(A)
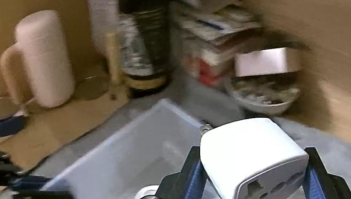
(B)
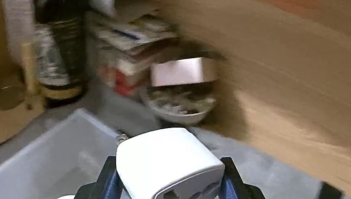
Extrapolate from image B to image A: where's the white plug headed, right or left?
right
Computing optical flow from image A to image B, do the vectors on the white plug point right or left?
left
